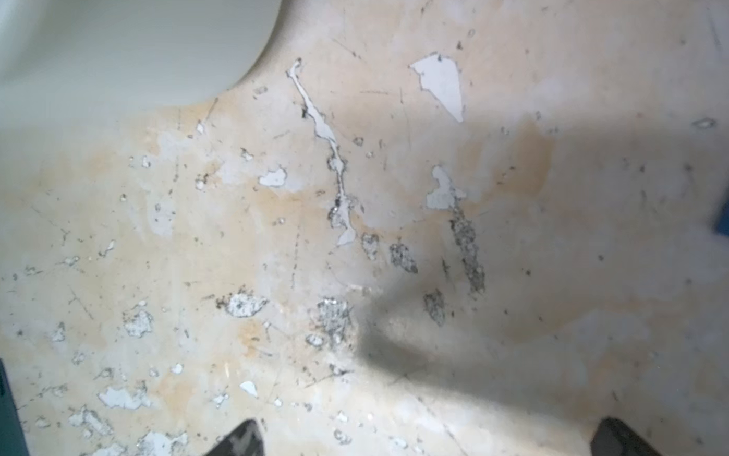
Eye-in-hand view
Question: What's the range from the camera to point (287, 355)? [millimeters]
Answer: Its depth is about 133mm.

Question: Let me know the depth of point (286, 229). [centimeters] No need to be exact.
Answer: I'd say 13cm.

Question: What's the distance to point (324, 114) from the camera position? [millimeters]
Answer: Roughly 116mm from the viewpoint.

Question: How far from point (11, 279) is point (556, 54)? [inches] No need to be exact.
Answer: Roughly 10in in a straight line.

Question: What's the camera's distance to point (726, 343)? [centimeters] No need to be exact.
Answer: The depth is 8cm.

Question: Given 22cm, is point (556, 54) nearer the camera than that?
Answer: yes

